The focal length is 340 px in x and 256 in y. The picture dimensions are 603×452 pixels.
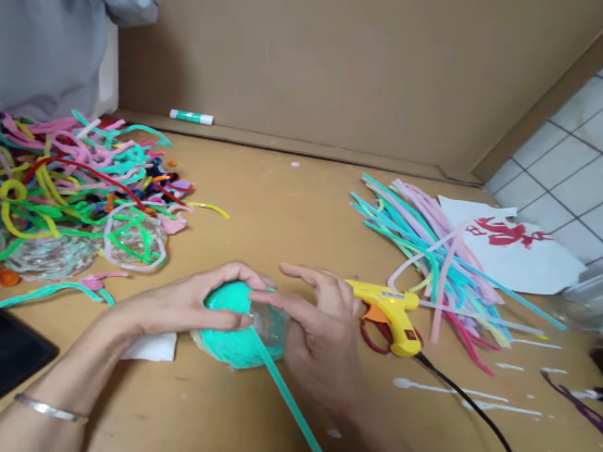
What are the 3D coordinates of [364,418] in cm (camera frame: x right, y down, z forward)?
(4.4, 18.7, 25.5)

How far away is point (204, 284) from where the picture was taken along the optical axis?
11.05 inches

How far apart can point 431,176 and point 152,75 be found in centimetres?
67.3

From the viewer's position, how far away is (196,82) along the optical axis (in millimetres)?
727

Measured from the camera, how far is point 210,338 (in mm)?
276

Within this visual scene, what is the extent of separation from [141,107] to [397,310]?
73.2cm

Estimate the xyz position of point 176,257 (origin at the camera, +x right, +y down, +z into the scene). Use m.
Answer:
(-0.166, 0.057, 0.425)

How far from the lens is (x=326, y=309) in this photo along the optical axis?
281 mm

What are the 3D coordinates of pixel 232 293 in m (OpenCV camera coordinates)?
(-0.063, 0.082, 0.300)

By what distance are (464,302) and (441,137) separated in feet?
1.864

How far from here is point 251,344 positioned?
0.278 metres

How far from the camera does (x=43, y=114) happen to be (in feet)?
1.437

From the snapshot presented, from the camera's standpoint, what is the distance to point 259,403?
309 millimetres

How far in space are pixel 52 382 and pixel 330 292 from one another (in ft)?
0.768

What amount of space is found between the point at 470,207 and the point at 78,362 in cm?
76.1

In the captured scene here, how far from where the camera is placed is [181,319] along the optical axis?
24.8cm

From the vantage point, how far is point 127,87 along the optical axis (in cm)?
69.7

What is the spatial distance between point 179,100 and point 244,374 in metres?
0.726
